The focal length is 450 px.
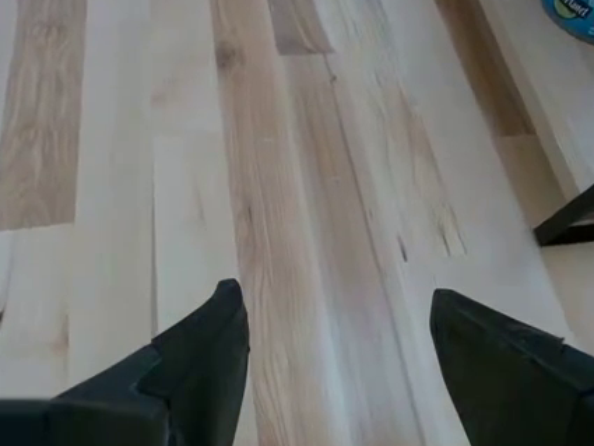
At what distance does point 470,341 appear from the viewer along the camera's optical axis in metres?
0.09

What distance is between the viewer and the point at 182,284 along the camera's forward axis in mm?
242

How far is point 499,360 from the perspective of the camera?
0.08m

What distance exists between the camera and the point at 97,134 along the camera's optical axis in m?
0.28

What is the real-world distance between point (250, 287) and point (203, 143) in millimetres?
99

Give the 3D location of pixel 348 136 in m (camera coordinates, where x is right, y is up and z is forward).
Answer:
(0.033, 0.056, 0.293)

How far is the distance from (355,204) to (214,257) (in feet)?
0.29

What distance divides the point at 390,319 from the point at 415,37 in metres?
0.22

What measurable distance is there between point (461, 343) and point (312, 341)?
151 mm

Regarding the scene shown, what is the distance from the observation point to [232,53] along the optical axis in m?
0.32

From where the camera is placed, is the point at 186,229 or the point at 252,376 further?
the point at 186,229

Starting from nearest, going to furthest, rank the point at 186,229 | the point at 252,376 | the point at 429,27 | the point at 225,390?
the point at 225,390 < the point at 252,376 < the point at 186,229 < the point at 429,27

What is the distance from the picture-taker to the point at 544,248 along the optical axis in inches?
10.48

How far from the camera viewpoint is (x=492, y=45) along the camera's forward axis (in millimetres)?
335

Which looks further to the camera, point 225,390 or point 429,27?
point 429,27

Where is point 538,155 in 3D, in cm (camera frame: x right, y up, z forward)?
(16.0, 4.4, 29.6)

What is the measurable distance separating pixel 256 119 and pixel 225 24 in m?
0.09

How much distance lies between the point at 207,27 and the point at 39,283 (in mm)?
207

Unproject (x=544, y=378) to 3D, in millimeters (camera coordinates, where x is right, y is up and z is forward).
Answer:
(36, -22, 64)

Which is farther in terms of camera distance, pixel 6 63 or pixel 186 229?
pixel 6 63

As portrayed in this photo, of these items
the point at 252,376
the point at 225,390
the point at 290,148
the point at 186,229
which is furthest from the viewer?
the point at 290,148

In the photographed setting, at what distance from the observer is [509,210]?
0.28m

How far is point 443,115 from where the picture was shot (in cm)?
30.5
